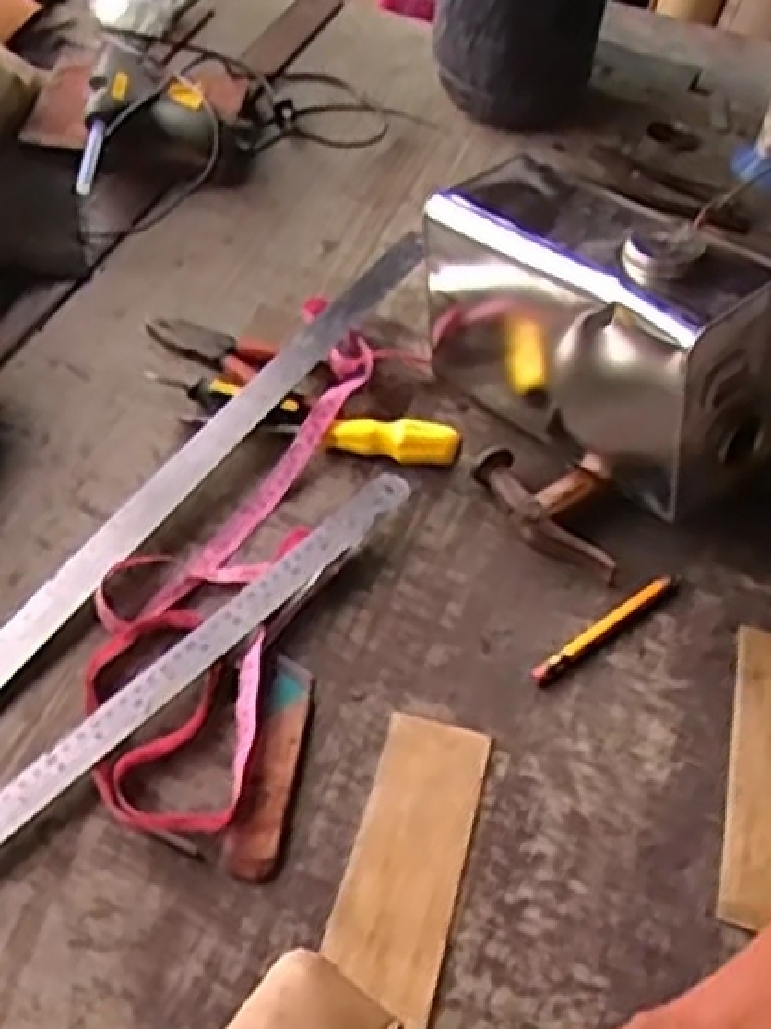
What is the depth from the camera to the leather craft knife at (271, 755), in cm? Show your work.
Edge pixels: (298, 664), (244, 882)
Physical size across the line of sight ≈ 12.8 cm
Size in the image = sqrt((298 - 244)^2 + (882 - 664)^2) = 225 px
Focal length ≈ 1190 px
Distance = focal length * physical size / size in the image = 1190 * 12.8 / 225 = 67.7 cm
